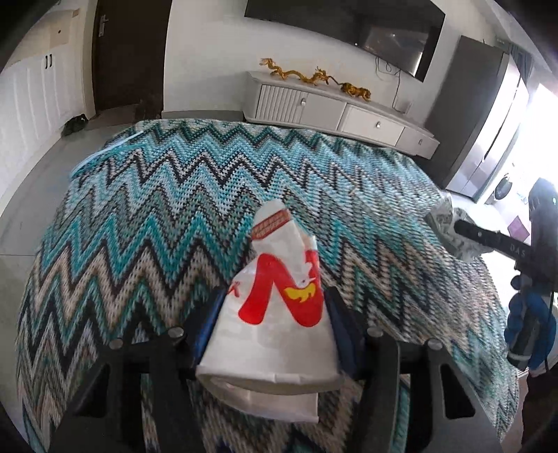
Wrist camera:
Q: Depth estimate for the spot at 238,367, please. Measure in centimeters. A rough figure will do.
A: 7 centimeters
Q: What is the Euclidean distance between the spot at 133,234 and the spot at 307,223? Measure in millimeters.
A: 153 millimeters
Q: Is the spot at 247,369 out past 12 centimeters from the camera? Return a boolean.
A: False
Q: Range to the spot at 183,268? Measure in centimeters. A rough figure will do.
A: 14 centimeters
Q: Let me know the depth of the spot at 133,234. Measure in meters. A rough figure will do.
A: 0.15 meters
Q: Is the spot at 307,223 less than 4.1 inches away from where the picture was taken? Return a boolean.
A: False
